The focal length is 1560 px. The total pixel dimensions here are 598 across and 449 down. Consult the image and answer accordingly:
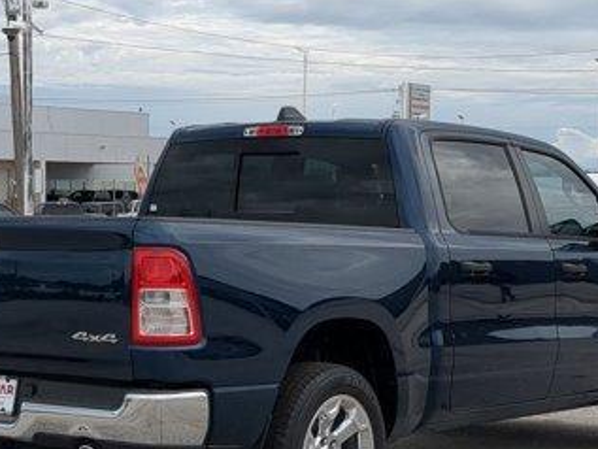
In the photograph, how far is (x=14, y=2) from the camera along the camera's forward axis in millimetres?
43035

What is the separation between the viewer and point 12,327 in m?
6.59

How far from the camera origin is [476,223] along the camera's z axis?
809 centimetres

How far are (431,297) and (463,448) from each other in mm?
2634

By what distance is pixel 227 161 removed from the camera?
840 centimetres

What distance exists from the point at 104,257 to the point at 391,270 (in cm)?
154

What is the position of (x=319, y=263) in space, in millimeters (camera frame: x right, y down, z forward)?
(92, 171, 6889)

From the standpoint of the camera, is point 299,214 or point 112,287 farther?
point 299,214

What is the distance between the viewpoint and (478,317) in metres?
7.83

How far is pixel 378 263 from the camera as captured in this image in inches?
283

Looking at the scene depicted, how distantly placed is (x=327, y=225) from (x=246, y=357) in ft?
3.77

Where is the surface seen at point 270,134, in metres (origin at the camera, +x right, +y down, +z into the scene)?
(-0.15, -0.47, 8.22)

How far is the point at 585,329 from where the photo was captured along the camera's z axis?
8.69 meters

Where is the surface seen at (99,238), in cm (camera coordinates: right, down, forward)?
(-81, 6, 632)

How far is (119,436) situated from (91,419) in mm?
135

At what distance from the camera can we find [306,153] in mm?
8099

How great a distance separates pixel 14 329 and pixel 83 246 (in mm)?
536

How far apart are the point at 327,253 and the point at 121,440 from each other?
133 cm

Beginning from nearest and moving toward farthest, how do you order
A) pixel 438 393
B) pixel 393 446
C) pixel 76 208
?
pixel 438 393 < pixel 393 446 < pixel 76 208

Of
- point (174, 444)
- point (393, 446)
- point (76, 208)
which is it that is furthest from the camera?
point (76, 208)

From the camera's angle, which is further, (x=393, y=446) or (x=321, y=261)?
(x=393, y=446)

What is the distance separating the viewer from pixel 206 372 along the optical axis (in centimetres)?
631

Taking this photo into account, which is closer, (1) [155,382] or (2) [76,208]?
(1) [155,382]
